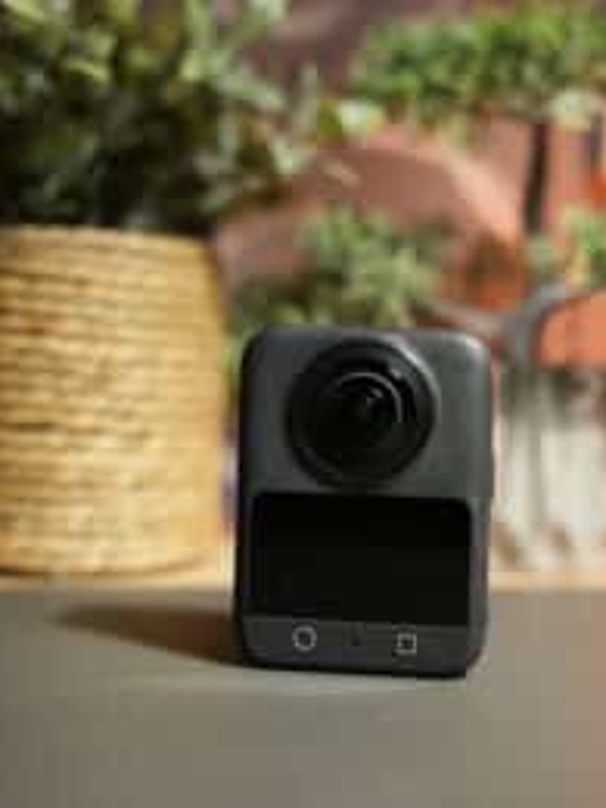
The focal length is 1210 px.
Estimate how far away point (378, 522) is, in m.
0.28
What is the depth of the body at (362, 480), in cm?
29.4
